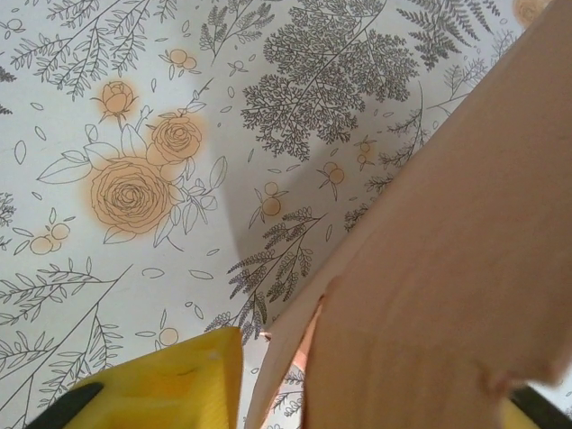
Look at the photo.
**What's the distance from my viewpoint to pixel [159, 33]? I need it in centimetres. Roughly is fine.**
Its depth is about 21 cm.

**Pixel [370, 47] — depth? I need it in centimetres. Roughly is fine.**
Estimated at 25 cm.

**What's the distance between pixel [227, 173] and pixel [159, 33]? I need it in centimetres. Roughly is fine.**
Somewhere around 10 cm.

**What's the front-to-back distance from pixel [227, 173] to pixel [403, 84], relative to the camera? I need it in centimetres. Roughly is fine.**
It's 5 cm deeper.

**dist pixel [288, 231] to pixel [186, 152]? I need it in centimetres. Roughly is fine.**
Around 7 cm, point to point.

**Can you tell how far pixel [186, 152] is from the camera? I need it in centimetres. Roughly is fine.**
It's about 20 cm away.

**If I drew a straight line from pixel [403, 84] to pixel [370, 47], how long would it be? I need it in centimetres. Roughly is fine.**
Just about 4 cm.

